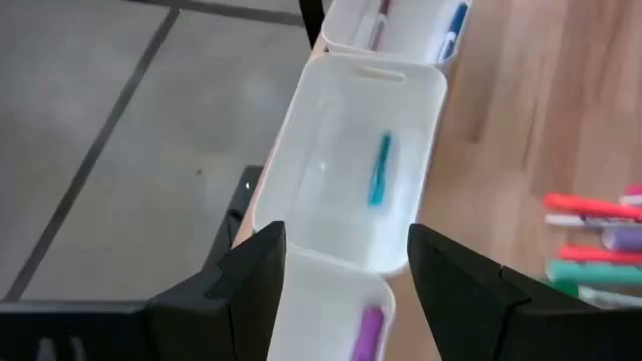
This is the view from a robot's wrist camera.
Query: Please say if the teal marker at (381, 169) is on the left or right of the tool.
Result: right
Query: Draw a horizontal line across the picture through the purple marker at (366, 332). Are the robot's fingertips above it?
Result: yes
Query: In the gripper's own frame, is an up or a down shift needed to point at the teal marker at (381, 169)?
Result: down
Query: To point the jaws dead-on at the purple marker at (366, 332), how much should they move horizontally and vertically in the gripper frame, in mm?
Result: 29 millimetres right, 173 millimetres down
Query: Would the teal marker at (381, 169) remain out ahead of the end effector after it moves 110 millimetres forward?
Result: yes
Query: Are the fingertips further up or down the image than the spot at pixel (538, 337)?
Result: up
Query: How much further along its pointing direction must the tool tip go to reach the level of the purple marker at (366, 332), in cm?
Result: approximately 13.5 centimetres
